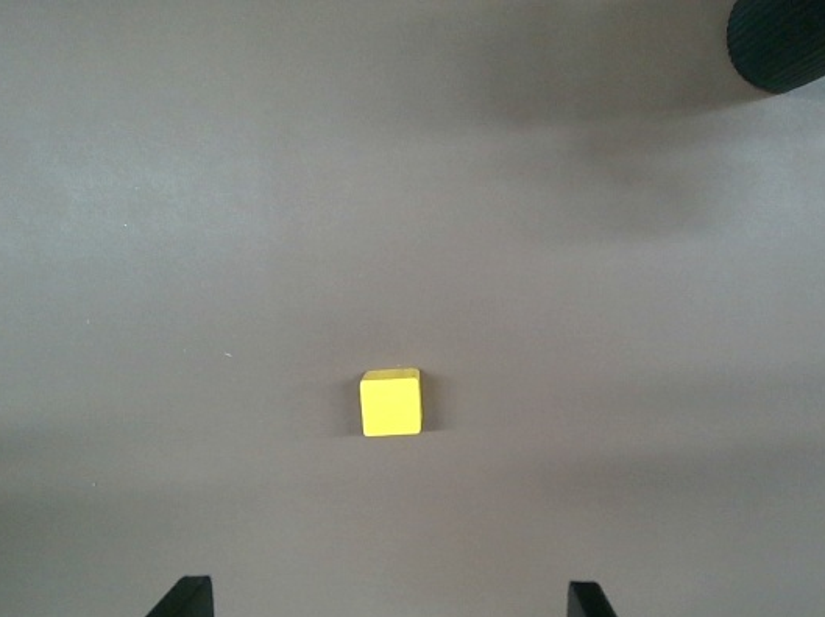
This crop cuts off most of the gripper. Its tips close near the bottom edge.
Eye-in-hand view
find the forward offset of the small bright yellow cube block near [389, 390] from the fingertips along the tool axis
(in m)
0.351m in the pointing direction.

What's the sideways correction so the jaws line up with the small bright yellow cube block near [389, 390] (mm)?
It's 25mm left.

